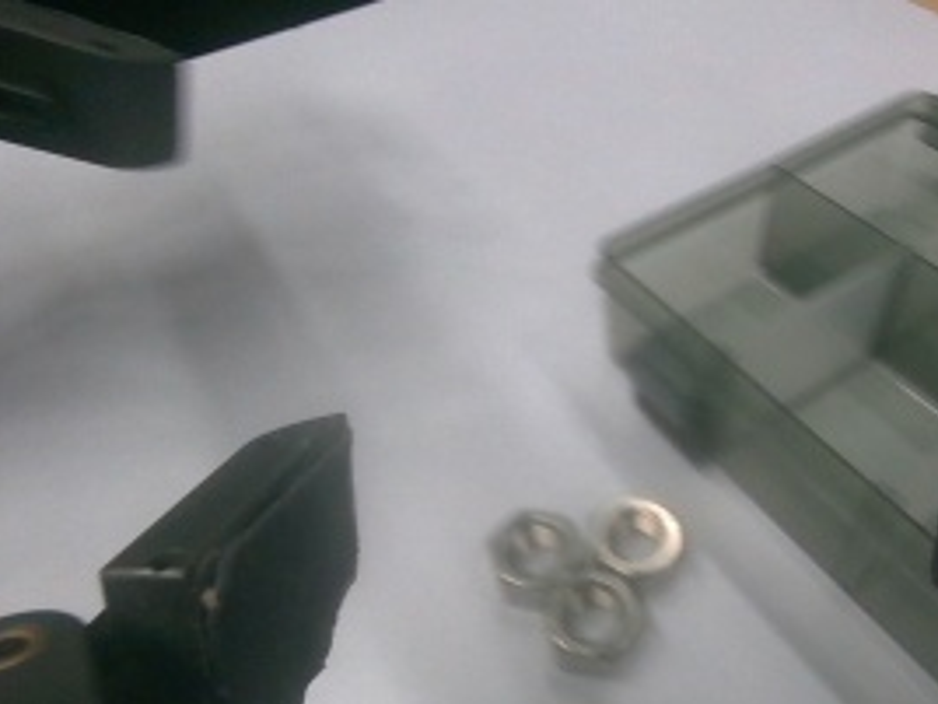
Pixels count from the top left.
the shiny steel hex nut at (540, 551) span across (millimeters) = 22
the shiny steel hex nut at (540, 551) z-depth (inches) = 7.5
